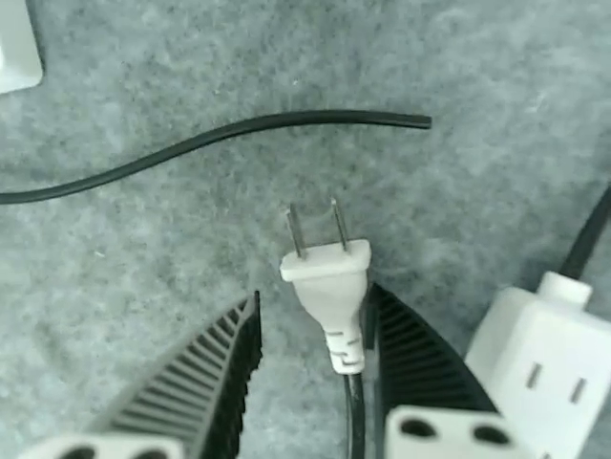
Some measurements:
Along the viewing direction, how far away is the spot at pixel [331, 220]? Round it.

13 cm

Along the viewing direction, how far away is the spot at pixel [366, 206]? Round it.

12 cm

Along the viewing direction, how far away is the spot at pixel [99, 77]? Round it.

12 cm

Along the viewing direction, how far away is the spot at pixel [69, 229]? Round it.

13 cm

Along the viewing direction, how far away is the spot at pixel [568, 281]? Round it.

11 cm

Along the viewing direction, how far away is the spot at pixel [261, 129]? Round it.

12 cm

